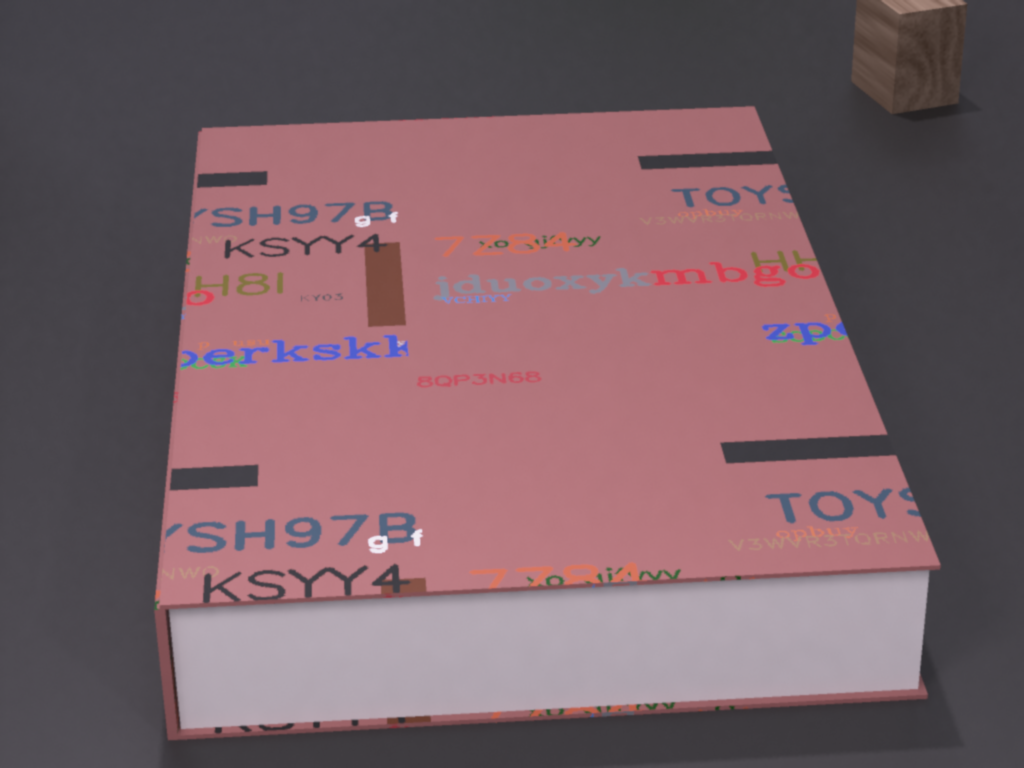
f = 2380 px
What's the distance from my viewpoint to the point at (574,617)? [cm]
45.6
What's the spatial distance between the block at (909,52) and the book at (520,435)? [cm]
26.3
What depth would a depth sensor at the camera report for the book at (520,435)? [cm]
49.6
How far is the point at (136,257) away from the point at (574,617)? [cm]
22.8
